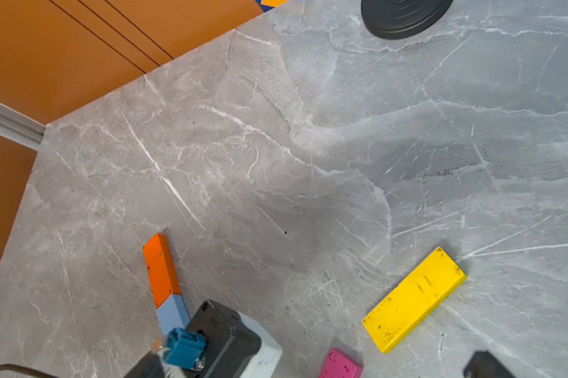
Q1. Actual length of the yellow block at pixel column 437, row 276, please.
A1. 8.9 cm.

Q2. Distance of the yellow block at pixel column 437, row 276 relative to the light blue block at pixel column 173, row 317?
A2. 29.4 cm.

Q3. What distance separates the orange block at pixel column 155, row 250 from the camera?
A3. 47.3 cm.

